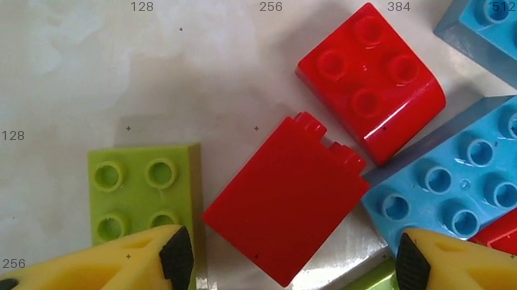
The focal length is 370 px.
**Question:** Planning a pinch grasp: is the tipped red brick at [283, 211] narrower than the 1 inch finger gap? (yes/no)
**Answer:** no

